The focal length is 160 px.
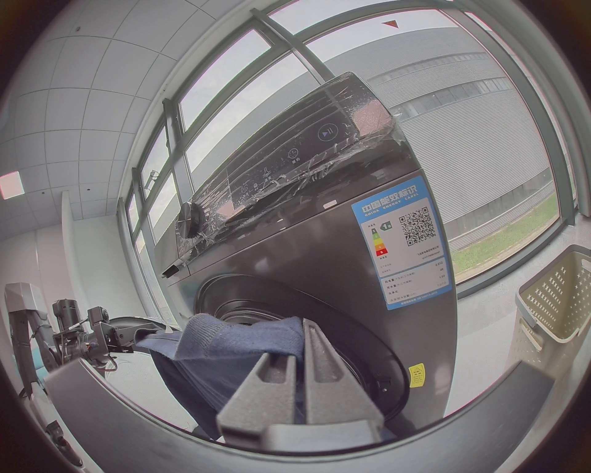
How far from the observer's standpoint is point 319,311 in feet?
0.578

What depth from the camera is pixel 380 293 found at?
0.454 ft

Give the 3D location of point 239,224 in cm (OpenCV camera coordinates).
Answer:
(-6.9, -1.3, 18.8)

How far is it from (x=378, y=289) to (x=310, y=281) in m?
0.070

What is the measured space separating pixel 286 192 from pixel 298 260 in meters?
0.071

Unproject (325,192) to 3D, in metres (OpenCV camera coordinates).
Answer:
(0.026, -0.039, 0.142)

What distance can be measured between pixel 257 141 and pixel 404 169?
0.156m

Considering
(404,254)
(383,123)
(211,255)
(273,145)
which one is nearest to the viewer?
(383,123)

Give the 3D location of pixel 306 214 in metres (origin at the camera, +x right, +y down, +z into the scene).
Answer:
(0.010, -0.021, 0.154)

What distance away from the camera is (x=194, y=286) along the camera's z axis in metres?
0.285

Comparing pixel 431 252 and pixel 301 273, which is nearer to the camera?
pixel 431 252

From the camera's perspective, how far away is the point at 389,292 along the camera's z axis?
13.4cm

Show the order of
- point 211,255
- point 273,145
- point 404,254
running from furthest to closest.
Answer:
point 211,255, point 273,145, point 404,254

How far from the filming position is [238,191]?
0.592 ft

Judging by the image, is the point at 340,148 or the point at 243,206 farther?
the point at 243,206

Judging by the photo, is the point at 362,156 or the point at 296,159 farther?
the point at 296,159

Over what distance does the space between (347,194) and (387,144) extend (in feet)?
0.183

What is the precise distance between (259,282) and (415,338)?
0.199 meters

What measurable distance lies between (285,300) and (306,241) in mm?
87

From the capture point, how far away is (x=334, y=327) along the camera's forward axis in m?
0.173

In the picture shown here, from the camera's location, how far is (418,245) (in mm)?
117

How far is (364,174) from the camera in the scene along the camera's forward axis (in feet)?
0.413

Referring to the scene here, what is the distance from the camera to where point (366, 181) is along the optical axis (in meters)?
0.127
